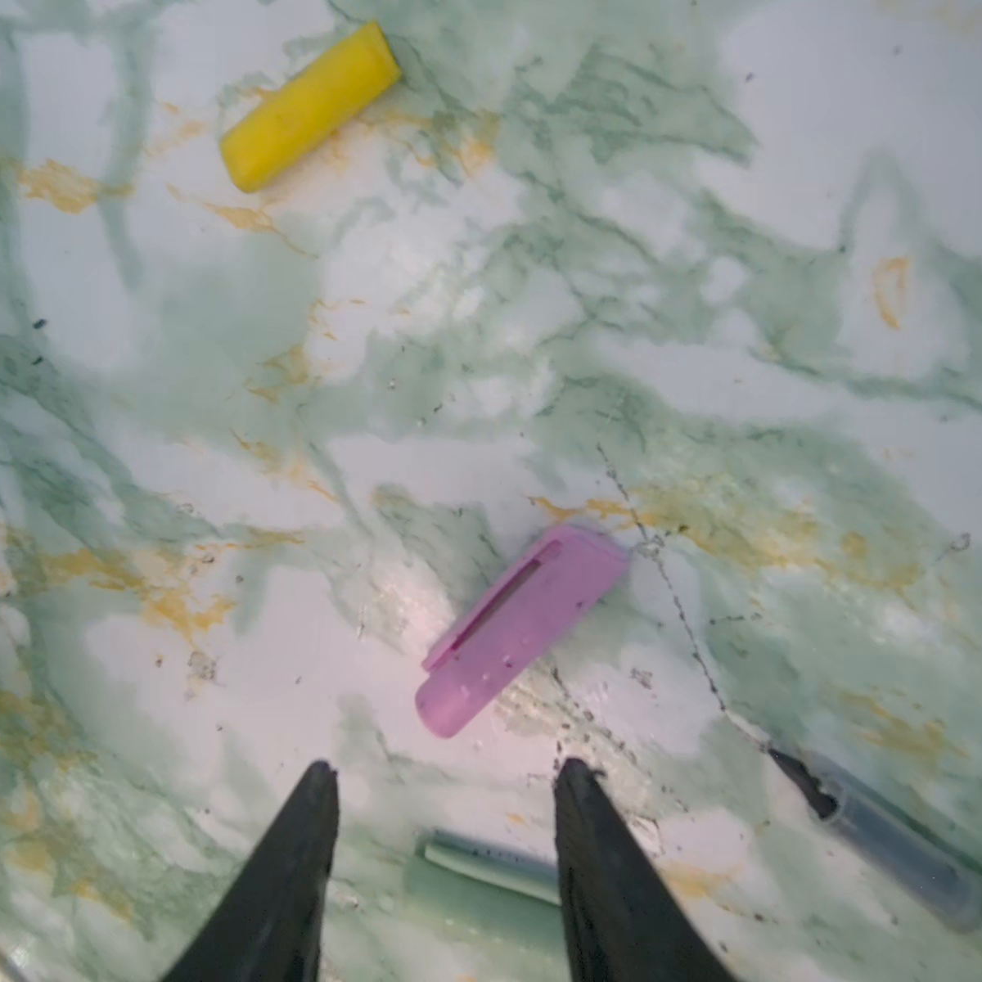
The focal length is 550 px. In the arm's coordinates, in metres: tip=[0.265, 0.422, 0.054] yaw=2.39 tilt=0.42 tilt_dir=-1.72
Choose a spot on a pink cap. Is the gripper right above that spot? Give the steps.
Pink cap: at (522, 628)
Where the gripper would land: (465, 702)
Error right in the image ≈ 0.013 m
Error up in the image ≈ 0.017 m
Image right, in the arm's axes = (cos(yaw), sin(yaw)) = (cos(2.39), sin(2.39)) = (-0.731, 0.683)
Image up, in the arm's axes = (-sin(yaw), cos(yaw)) = (-0.683, -0.731)
Move = error right × image right + error up × image up = 0.013 × (-0.731, 0.683) + 0.017 × (-0.683, -0.731) = (-0.021, -0.004) m
Target = tip + move = (0.265, 0.422) + (-0.021, -0.004) = (0.244, 0.418) m
Distance to move = √((-0.021)² + (-0.004)²) = 0.021 m
Lined up (within 0.02 m)? 0.021 ≥ 0.02, so no
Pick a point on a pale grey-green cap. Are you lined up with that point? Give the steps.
Pale grey-green cap: at (489, 868)
Where the gripper would land: (465, 702)
Error right in the image ≈ 0.004 m
Error up in the image ≈ -0.045 m
Image right, in the arm's axes = (cos(yaw), sin(yaw)) = (cos(2.39), sin(2.39)) = (-0.731, 0.683)
Image up, in the arm's axes = (-sin(yaw), cos(yaw)) = (-0.683, -0.731)
Move = error right × image right + error up × image up = 0.004 × (-0.731, 0.683) + (-0.045) × (-0.683, -0.731) = (0.028, 0.036) m
Target = tip + move = (0.265, 0.422) + (0.028, 0.036) = (0.293, 0.458) m
Distance to move = √(0.028² + 0.036²) = 0.046 m
Lined up (within 0.02 m)? 0.046 ≥ 0.02, so no
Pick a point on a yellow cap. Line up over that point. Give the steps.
Yellow cap: at (309, 103)
Where the gripper would land: (465, 702)
Error right in the image ≈ -0.036 m
Error up in the image ≈ 0.121 m
Image right, in the arm's axes = (cos(yaw), sin(yaw)) = (cos(2.39), sin(2.39)) = (-0.731, 0.683)
Image up, in the arm's axes = (-sin(yaw), cos(yaw)) = (-0.683, -0.731)
Move = error right × image right + error up × image up = -0.036 × (-0.731, 0.683) + 0.121 × (-0.683, -0.731) = (-0.056, -0.113) m
Target = tip + move = (0.265, 0.422) + (-0.056, -0.113) = (0.209, 0.309) m
Distance to move = √((-0.056)² + (-0.113)²) = 0.126 m
Lined up already (within 0.02 m)? 0.126 ≥ 0.02, so no
